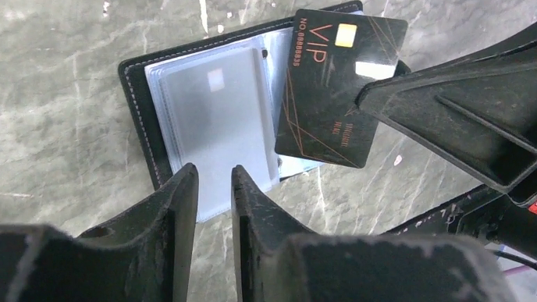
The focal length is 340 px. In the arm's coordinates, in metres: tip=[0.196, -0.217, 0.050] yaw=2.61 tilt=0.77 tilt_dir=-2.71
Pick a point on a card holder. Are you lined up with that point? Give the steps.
Card holder: at (263, 38)
Going straight down, the gripper lands at: (182, 146)
Gap right in the picture ≈ 0.050 m
Gap up in the picture ≈ 0.056 m
Picture right, in the arm's axes = (cos(yaw), sin(yaw)) = (cos(2.61), sin(2.61)) = (-0.862, 0.507)
Picture up, in the arm's axes = (-sin(yaw), cos(yaw)) = (-0.507, -0.862)
Move = gap right × picture right + gap up × picture up = 0.050 × (-0.862, 0.507) + 0.056 × (-0.507, -0.862) = (-0.071, -0.023) m
New position = tip + move = (0.196, -0.217) + (-0.071, -0.023) = (0.125, -0.240) m
Length of the move = √((-0.071)² + (-0.023)²) = 0.075 m
Lined up (within 0.02 m)? 0.075 ≥ 0.02, so no
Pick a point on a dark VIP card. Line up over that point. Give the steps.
Dark VIP card: at (346, 44)
Going straight down, the gripper lands at: (182, 146)
Gap right in the picture ≈ 0.075 m
Gap up in the picture ≈ 0.054 m
Picture right, in the arm's axes = (cos(yaw), sin(yaw)) = (cos(2.61), sin(2.61)) = (-0.862, 0.507)
Picture up, in the arm's axes = (-sin(yaw), cos(yaw)) = (-0.507, -0.862)
Move = gap right × picture right + gap up × picture up = 0.075 × (-0.862, 0.507) + 0.054 × (-0.507, -0.862) = (-0.092, -0.009) m
New position = tip + move = (0.196, -0.217) + (-0.092, -0.009) = (0.104, -0.226) m
Length of the move = √((-0.092)² + (-0.009)²) = 0.092 m
Lined up already (within 0.02 m)? 0.092 ≥ 0.02, so no
